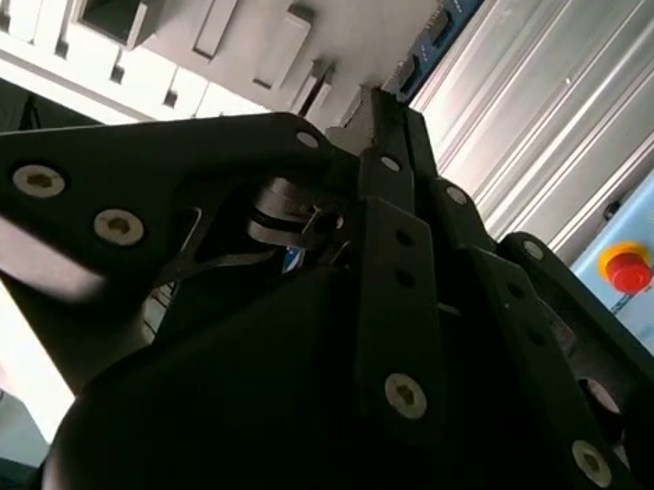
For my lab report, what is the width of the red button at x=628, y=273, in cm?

2.8 cm

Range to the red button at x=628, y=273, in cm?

38.7 cm

